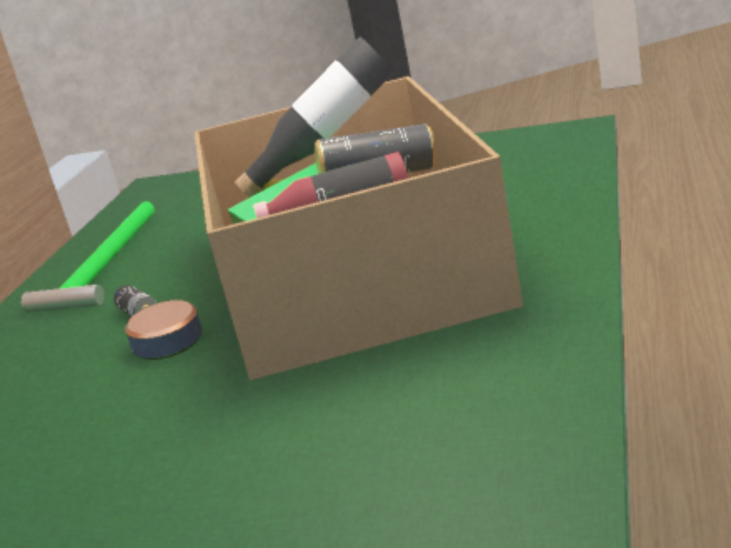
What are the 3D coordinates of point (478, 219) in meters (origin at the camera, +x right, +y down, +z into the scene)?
(0.115, -0.056, 1.031)

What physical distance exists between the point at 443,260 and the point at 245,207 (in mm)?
264

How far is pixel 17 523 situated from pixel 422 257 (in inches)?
18.34

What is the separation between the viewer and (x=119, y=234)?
1481 mm

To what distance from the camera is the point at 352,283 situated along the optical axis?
1.032 m

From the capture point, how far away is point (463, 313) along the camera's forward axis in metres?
1.070

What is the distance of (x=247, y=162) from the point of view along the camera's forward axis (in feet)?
4.491

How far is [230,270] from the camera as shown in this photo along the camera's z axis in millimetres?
1001

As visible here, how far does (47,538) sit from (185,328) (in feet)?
1.062

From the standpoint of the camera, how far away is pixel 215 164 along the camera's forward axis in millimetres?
1361

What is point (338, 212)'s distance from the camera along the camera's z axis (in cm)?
100.0

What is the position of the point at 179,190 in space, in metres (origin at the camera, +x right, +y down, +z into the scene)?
(-0.315, -0.141, 1.689)

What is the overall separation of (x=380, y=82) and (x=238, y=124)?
23.4 cm

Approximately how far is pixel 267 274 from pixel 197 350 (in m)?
0.180

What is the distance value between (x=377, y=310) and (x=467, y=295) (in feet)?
0.316

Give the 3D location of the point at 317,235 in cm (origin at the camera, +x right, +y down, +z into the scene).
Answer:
(-4.8, -3.8, 100.5)

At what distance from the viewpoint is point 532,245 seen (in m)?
1.211

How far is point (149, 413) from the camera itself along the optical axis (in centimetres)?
103.0
